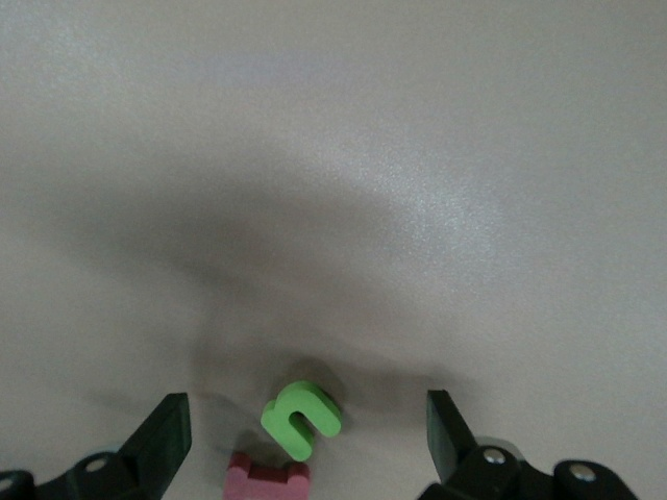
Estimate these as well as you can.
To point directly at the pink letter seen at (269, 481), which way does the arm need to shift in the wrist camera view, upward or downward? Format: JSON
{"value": "down"}
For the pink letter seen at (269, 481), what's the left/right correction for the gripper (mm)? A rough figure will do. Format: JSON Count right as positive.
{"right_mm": -14}
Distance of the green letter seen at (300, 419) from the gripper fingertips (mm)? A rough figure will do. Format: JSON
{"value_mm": 13}
